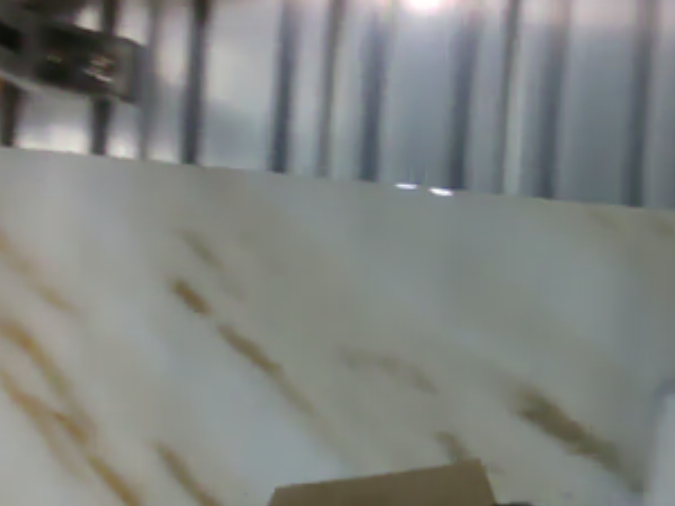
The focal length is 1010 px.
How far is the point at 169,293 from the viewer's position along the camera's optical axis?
418 millimetres

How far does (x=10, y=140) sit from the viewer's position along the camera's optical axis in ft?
1.391

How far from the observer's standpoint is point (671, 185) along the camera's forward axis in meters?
0.411

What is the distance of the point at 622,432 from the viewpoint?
1.336 feet

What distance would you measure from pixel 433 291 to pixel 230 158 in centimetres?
9.9

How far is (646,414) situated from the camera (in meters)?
0.407

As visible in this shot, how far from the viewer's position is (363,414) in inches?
16.24

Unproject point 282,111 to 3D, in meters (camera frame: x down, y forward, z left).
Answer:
(-0.058, 0.420, 0.023)

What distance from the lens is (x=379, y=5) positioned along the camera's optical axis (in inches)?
16.51

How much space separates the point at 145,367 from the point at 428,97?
160 millimetres

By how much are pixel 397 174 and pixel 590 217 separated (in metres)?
0.081

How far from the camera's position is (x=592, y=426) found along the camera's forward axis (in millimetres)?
408

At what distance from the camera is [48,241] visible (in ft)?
1.381

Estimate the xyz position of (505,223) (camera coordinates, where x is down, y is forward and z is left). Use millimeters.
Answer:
(-12, 412, -69)

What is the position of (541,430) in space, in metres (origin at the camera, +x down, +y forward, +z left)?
(0.072, 0.409, -0.083)

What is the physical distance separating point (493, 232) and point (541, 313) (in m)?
0.038

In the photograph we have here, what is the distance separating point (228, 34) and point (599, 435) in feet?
0.733

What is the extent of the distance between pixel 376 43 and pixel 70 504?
22.4 cm
